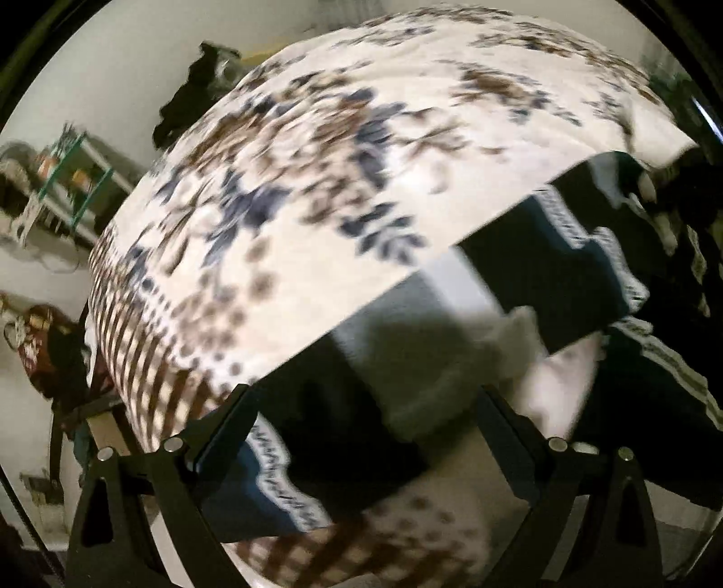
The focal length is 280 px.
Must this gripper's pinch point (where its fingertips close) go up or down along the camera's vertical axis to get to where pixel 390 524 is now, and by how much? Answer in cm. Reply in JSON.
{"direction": "down", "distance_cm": 10.5}

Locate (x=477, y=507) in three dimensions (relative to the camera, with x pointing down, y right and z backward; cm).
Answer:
(12.7, 7.0, -12.9)

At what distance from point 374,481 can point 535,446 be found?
10.9 cm

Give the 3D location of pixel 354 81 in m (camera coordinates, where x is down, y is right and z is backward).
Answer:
(-0.353, -0.020, -0.332)

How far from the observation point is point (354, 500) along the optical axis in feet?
0.466

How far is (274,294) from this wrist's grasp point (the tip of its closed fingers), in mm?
115

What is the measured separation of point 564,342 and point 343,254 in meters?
0.175

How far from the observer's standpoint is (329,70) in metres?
0.366

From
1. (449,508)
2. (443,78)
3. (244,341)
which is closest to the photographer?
(449,508)

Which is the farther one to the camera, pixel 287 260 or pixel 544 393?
pixel 287 260

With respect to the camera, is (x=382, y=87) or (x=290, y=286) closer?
(x=290, y=286)

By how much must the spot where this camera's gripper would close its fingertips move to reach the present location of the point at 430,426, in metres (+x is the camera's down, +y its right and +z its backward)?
(0.038, 0.038, -0.021)

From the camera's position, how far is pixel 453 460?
0.466 feet

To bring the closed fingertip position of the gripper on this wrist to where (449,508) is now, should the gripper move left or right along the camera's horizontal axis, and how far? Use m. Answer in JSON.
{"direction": "right", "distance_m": 0.052}

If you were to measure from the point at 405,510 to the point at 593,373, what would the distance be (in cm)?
15.7

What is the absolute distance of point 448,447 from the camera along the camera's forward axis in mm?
145

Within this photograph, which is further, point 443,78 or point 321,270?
point 443,78

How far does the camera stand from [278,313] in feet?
0.666

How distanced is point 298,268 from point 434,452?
0.546ft

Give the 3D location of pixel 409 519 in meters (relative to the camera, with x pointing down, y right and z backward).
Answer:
(0.135, 0.027, -0.134)

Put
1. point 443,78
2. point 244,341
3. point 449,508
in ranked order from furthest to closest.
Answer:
point 443,78, point 244,341, point 449,508

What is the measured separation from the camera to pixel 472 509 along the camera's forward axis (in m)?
0.129

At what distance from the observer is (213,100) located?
33.24 inches

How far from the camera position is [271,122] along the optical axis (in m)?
0.318

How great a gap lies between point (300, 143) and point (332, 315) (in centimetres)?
22.5

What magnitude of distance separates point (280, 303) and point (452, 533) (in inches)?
8.15

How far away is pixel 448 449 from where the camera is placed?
0.476ft
